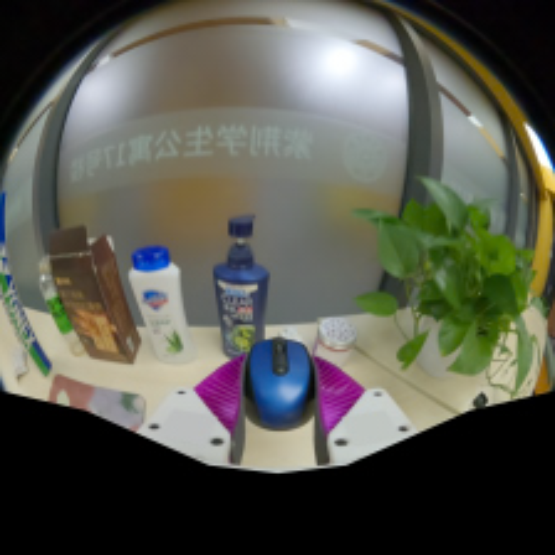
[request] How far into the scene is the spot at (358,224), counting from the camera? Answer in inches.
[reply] 19.1 inches or so.
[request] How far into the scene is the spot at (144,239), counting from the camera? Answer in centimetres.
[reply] 41.3 centimetres.
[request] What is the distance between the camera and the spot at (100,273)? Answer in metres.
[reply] Its depth is about 0.227 metres.
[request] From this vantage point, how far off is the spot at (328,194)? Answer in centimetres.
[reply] Close to 43.9 centimetres.
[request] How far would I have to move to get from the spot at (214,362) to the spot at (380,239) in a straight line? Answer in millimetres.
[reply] Roughly 343 millimetres in a straight line.
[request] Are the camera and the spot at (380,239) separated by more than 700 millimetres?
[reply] no
